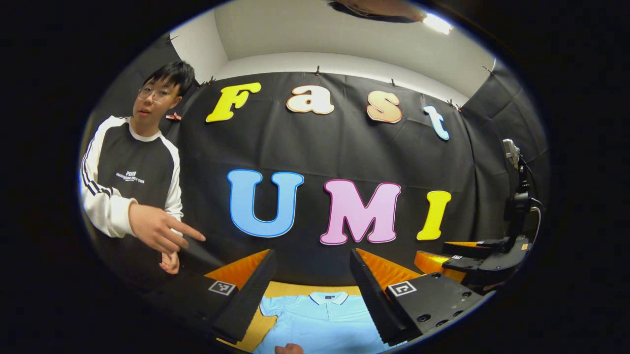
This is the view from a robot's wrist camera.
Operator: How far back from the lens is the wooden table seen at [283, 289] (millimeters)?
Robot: 582 mm
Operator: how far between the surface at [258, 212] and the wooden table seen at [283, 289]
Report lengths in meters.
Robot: 0.457 m
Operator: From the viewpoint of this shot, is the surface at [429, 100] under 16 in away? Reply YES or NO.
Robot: NO
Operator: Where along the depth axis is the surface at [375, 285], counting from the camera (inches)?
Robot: 2.9 in
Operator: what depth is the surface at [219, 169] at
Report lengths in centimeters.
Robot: 61.2 cm
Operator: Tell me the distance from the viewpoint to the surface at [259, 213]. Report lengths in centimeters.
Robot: 61.4 cm
